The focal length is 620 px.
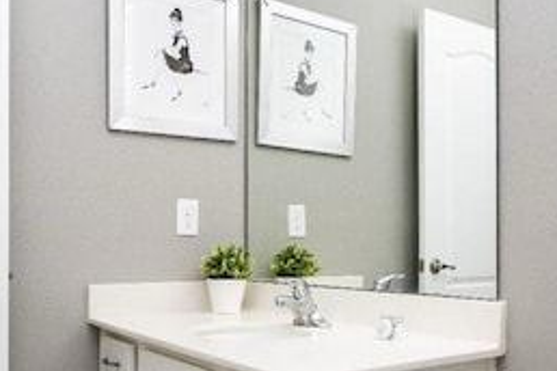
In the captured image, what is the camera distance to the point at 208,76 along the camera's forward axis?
82.6 inches

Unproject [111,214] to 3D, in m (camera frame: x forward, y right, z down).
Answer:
(1.90, -0.50, 0.10)

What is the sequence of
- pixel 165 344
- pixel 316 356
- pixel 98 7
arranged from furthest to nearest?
1. pixel 98 7
2. pixel 165 344
3. pixel 316 356

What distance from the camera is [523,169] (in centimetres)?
126

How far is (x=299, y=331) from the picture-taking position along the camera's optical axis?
159cm

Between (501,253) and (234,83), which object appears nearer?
(501,253)

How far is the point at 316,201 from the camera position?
1.88 m

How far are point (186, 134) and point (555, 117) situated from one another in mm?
1176

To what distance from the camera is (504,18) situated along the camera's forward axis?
1.33 metres

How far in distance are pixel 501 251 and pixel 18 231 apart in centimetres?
128

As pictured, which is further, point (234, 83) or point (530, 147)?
point (234, 83)

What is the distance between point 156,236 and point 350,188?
2.12 ft

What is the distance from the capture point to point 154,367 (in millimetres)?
1490

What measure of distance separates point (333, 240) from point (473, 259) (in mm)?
519

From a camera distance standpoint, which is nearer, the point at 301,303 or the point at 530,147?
the point at 530,147

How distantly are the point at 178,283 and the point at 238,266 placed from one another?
0.22 metres

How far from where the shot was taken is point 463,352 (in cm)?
119

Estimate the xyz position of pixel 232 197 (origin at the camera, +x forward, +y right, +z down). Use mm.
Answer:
(2128, -154, 48)

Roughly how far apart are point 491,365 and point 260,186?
1047 mm

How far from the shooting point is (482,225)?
133cm

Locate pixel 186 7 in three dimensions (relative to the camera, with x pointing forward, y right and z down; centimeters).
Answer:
(208, -29, -56)

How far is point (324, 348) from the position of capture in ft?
4.10

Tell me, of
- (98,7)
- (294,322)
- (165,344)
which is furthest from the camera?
(98,7)
